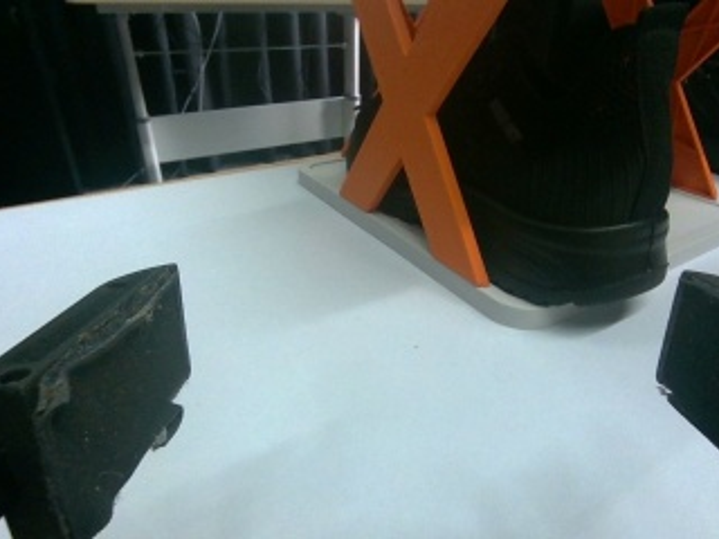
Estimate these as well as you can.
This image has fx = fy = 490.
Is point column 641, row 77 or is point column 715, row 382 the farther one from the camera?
point column 641, row 77
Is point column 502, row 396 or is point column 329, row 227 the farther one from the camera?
point column 329, row 227
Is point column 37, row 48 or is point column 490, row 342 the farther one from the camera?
point column 37, row 48
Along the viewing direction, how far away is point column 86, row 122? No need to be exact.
approx. 147 cm
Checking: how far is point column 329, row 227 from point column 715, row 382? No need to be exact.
approx. 27 cm
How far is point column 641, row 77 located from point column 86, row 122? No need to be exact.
approx. 162 cm
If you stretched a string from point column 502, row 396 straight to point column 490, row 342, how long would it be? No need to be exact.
approx. 3 cm
